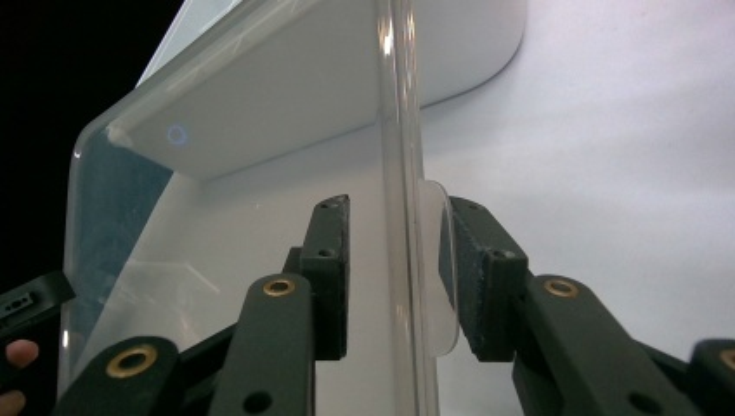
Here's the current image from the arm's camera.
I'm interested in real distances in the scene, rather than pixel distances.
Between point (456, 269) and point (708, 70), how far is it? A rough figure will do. Best guess: 4 in.
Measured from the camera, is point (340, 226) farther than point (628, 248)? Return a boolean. False
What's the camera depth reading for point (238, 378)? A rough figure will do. I'd say 2 in.
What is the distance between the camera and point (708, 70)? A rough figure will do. 5 in from the camera.
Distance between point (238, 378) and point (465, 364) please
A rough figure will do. Looks like 4 in.
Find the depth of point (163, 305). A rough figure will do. 11 in.
